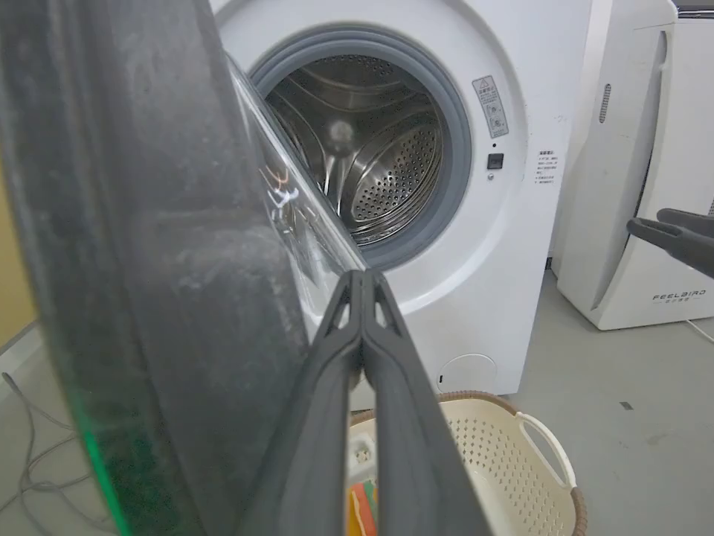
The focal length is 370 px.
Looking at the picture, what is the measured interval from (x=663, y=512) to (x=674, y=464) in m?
0.103

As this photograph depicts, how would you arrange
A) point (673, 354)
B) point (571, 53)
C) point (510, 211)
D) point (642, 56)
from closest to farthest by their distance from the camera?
1. point (571, 53)
2. point (510, 211)
3. point (642, 56)
4. point (673, 354)

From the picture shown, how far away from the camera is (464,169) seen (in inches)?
20.05

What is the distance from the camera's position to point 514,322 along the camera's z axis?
624 mm

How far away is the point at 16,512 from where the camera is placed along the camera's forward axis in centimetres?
58.8

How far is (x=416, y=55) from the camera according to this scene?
438 millimetres

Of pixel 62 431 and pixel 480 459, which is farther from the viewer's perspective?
pixel 62 431

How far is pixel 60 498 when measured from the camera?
0.610 meters

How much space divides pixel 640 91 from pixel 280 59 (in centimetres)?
68.4

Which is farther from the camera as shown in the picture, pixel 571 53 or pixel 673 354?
pixel 673 354

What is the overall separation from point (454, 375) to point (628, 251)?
491 mm

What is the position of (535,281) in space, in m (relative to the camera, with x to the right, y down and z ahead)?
(0.291, 0.022, 0.584)

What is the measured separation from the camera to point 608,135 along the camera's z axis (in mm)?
764

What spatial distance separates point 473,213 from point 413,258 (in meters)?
0.115

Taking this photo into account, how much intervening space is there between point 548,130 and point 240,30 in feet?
1.348

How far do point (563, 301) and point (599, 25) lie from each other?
710 millimetres

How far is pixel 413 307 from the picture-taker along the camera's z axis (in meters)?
0.597

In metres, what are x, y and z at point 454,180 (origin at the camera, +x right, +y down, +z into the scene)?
(0.140, -0.126, 0.516)

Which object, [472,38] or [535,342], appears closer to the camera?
[472,38]

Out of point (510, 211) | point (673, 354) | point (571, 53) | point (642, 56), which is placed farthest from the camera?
point (673, 354)

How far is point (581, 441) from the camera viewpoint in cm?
63.8

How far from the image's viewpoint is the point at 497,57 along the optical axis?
44.0 cm

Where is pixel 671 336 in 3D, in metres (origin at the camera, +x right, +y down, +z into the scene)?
(0.774, 0.171, 0.846)
